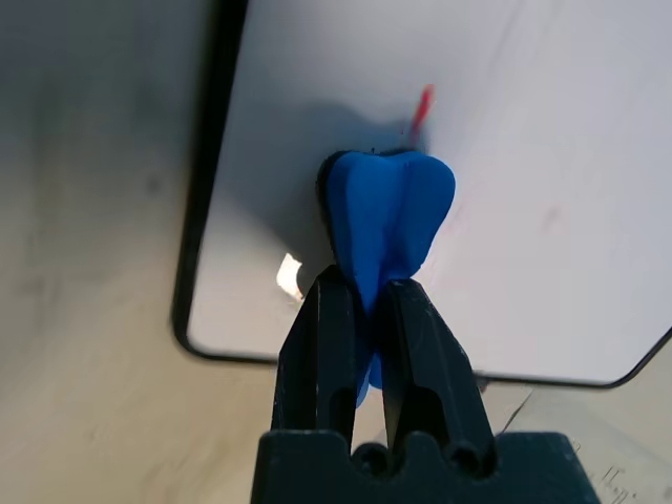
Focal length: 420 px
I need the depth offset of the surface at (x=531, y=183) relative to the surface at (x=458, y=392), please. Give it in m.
0.060 m
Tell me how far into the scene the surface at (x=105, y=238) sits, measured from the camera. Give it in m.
0.100 m
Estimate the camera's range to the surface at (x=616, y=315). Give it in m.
0.189 m
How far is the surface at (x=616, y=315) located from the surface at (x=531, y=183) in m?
0.095 m
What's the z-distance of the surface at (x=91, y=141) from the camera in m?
0.086 m
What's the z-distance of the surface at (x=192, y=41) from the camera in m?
0.093 m
